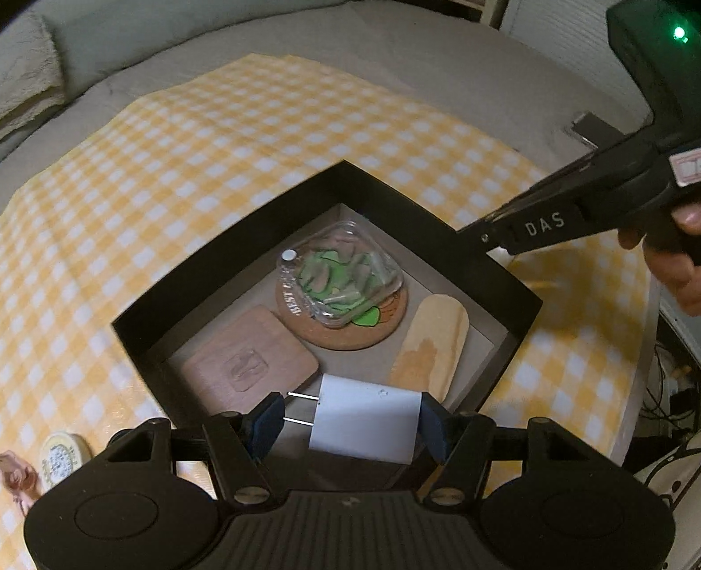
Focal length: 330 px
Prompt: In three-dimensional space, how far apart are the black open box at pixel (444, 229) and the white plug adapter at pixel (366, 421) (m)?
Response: 0.139

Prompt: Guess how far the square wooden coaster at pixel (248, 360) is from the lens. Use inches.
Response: 7.9

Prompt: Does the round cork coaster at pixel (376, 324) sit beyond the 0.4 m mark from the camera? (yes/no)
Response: no

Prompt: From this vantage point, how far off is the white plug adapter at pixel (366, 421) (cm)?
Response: 12.8

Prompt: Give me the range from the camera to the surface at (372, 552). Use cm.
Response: 4.1

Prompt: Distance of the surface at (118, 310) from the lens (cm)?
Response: 22.9

